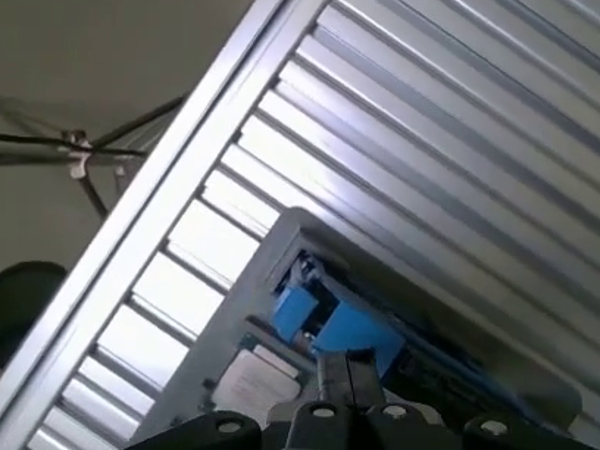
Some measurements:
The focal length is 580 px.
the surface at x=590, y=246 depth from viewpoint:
0.349 m.
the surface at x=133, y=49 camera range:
1.175 m.
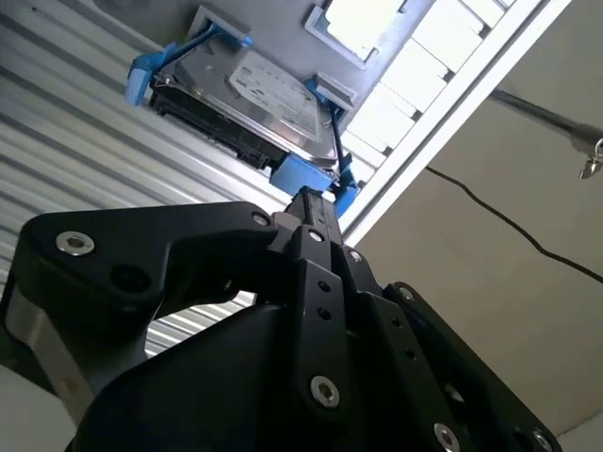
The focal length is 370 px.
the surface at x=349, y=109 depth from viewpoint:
0.280 m.
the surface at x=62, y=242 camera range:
0.067 m.
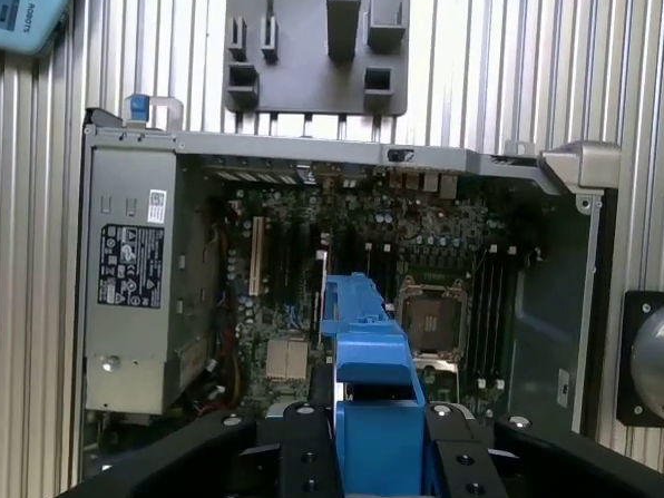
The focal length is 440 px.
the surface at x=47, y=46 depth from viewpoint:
0.498 m.
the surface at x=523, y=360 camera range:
0.445 m.
